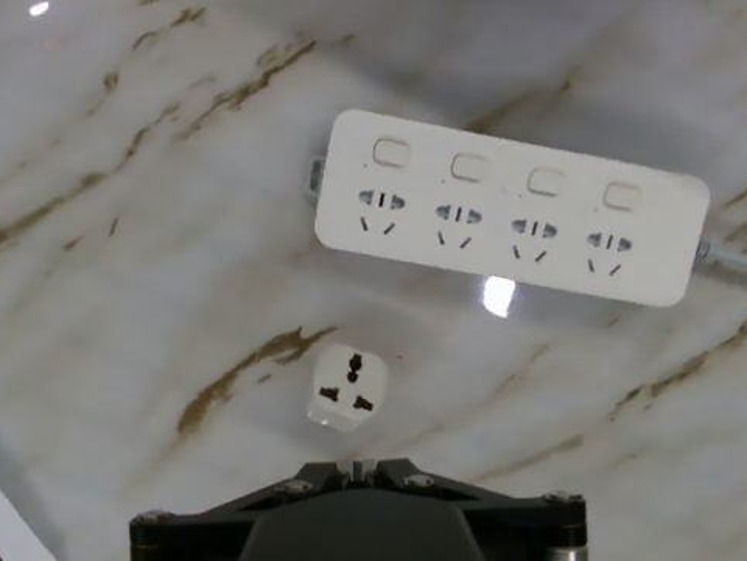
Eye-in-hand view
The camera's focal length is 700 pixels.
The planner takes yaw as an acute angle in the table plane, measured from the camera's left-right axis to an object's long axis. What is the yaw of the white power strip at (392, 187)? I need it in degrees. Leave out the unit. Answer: 11
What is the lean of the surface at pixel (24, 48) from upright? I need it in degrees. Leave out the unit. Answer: 90
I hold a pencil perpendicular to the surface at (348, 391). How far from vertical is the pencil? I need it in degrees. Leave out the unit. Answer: 30
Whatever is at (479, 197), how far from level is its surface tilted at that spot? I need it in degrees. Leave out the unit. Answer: 1
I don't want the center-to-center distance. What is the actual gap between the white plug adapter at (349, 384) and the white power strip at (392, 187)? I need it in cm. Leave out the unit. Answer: 5
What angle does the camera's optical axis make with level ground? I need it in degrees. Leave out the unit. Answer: 80
